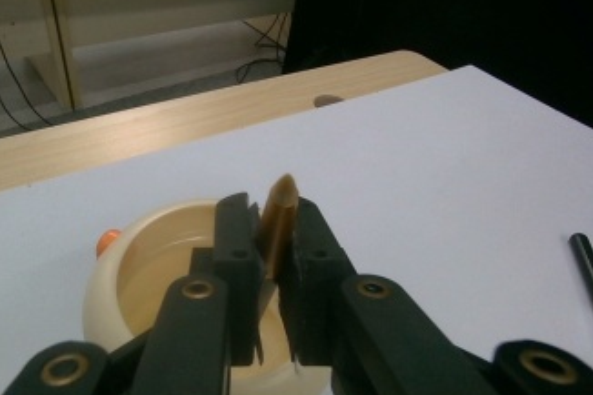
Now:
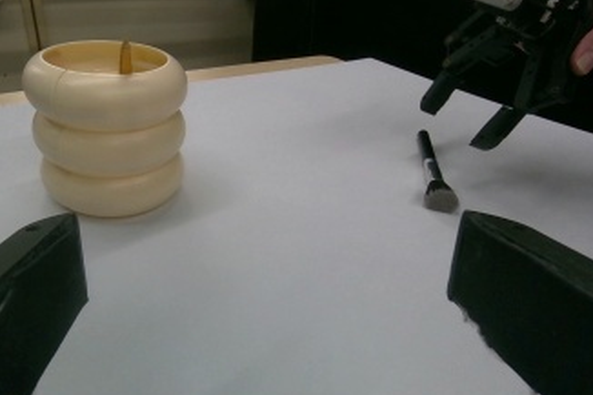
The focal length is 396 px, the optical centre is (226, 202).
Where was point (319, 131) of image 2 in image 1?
[445, 233]
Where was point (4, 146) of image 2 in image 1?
[37, 284]
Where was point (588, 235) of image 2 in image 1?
out of view
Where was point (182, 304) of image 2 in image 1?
out of view
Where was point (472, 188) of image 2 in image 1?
out of view
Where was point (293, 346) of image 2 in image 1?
out of view
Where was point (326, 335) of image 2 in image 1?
out of view
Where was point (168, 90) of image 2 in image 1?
hidden
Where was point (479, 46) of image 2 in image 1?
out of view
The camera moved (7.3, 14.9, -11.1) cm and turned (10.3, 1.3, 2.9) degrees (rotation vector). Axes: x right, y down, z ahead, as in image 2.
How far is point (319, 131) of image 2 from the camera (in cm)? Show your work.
In image 1: (445, 233)
Lens distortion: small
Corrected for the turn = (445, 233) rotated by (-10.3, -1.3, -2.9) degrees = (442, 294)
Parallax in y = 294 - 131 = 163 px
Pixels from centre = 294 - 202 = 92 px
Depth = (focal length * move down - pixels from centre * move ahead) / parallax = (396 * 14.9 - 92 * (-11.1)) / 163 = (5900.4 - (-1021.2)) / 163 = 6921.6 / 163 = 42.5 cm
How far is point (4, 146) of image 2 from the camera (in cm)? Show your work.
In image 1: (37, 284)
Lens distortion: small
Corrected for the turn = (37, 284) rotated by (-10.3, -1.3, -2.9) degrees = (21, 374)
Parallax in y = 374 - 146 = 228 px
Pixels from centre = 374 - 202 = 172 px
Depth = (focal length * move down - pixels from centre * move ahead) / parallax = (396 * 14.9 - 172 * (-11.1)) / 228 = (5900.4 - (-1909.2)) / 228 = 7809.6 / 228 = 34.3 cm
